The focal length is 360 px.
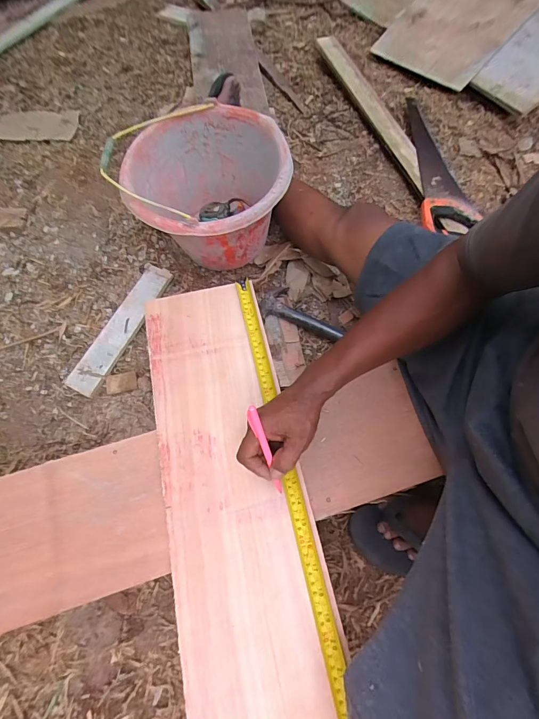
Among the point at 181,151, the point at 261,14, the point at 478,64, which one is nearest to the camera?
the point at 181,151

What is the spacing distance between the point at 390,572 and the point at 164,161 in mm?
878

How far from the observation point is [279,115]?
1.073 m

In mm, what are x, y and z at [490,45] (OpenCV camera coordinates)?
(635, -905, 1042)

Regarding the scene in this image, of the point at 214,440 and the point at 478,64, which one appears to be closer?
the point at 214,440

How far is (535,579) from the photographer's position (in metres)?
0.299

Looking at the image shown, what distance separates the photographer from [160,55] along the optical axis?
4.378 ft

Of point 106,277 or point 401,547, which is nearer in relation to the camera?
point 401,547

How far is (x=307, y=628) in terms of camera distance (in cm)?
41.5

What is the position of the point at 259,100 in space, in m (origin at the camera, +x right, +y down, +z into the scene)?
(-0.031, -0.767, 1.072)

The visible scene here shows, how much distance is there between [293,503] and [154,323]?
0.355 m

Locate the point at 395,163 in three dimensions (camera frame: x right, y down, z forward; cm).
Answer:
(32.1, -49.7, 91.9)

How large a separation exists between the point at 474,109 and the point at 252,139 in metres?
0.707

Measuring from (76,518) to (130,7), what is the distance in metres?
2.121

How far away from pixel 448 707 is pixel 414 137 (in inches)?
43.28

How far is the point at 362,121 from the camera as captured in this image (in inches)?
39.56

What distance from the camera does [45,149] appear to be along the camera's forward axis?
1027mm

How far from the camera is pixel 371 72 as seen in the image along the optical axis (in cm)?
110.5

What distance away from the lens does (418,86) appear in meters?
1.050

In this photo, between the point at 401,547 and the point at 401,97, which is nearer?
the point at 401,547

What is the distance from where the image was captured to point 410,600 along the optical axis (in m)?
0.375

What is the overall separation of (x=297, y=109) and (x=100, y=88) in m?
0.681

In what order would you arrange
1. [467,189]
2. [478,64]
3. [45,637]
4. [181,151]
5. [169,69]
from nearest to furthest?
1. [45,637]
2. [181,151]
3. [467,189]
4. [478,64]
5. [169,69]
